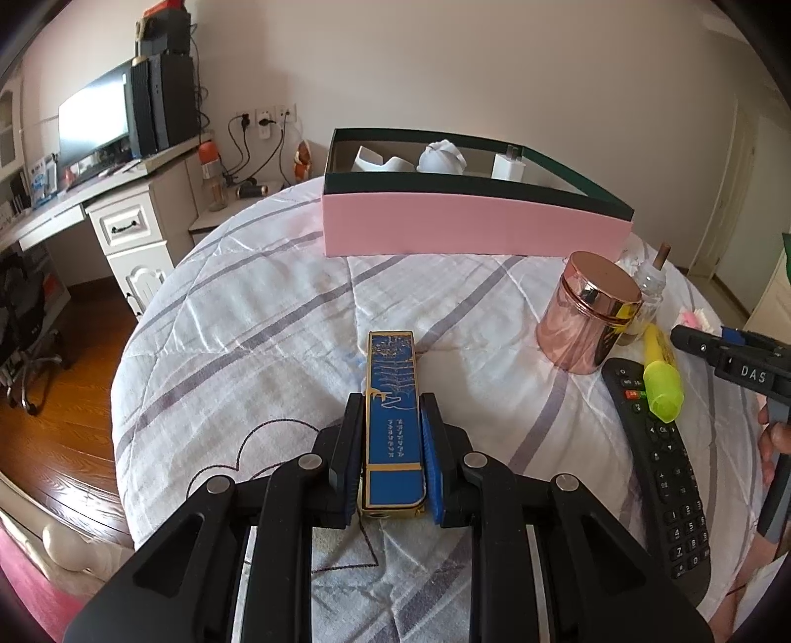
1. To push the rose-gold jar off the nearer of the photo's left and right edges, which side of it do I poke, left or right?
left
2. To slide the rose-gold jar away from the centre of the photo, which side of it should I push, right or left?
left
